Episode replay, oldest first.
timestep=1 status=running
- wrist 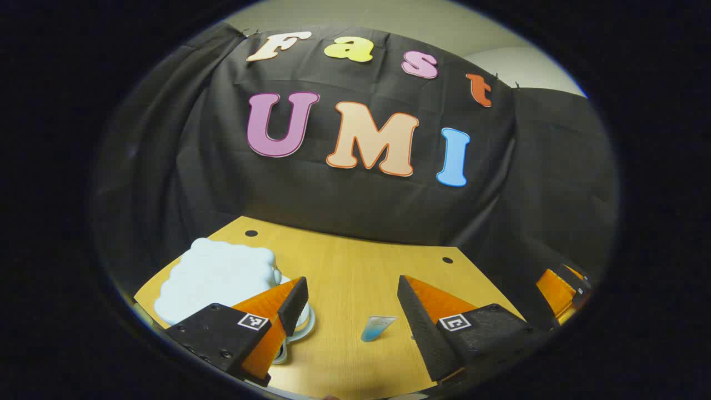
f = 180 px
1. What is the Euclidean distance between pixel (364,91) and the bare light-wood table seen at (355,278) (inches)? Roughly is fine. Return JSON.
{"estimate_in": 29}
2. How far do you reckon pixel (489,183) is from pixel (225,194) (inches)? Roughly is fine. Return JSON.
{"estimate_in": 49}
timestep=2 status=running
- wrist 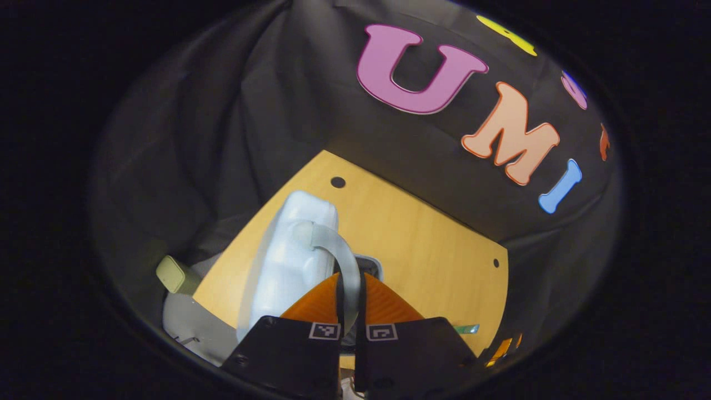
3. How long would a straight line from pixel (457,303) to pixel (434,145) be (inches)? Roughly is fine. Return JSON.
{"estimate_in": 23}
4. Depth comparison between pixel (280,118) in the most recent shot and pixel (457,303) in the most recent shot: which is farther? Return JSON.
{"estimate": "pixel (280,118) in the most recent shot"}
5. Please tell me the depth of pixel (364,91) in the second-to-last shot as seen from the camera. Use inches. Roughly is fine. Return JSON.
{"estimate_in": 21}
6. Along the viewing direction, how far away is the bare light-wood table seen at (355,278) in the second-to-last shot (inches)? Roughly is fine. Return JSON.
{"estimate_in": 20}
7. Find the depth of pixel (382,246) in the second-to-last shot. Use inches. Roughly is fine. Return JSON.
{"estimate_in": 28}
